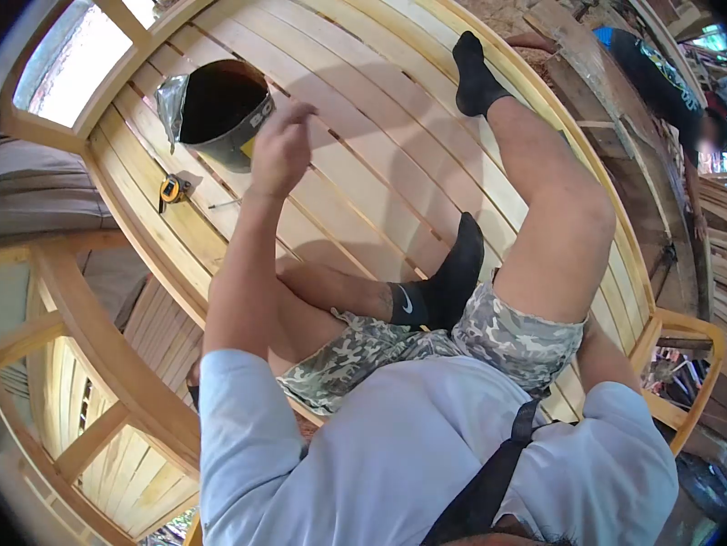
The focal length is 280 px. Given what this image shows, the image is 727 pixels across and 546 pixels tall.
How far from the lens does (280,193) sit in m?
0.34

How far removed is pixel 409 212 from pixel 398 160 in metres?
0.11

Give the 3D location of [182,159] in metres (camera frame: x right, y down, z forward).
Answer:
(-0.413, -0.258, 0.499)

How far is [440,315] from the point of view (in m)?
0.51

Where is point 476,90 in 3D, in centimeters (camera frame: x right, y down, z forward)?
(23.6, -38.6, 46.2)

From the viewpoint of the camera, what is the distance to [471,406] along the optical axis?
277 millimetres

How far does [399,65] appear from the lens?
516mm

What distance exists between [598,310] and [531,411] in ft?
2.22

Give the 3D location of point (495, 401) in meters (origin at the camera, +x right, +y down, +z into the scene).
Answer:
(0.162, 0.159, 0.291)

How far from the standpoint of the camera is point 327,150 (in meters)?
0.53

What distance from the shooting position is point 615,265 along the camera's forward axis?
58.9cm

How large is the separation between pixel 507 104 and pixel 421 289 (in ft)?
1.28

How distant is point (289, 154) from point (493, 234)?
46.1 cm

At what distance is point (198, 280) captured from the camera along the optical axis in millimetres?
531

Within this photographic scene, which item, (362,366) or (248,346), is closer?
(248,346)

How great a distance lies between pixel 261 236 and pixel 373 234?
0.26 meters

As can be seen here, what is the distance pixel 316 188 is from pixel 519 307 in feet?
1.39

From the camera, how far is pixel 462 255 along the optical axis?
521 millimetres

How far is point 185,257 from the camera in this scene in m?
0.52
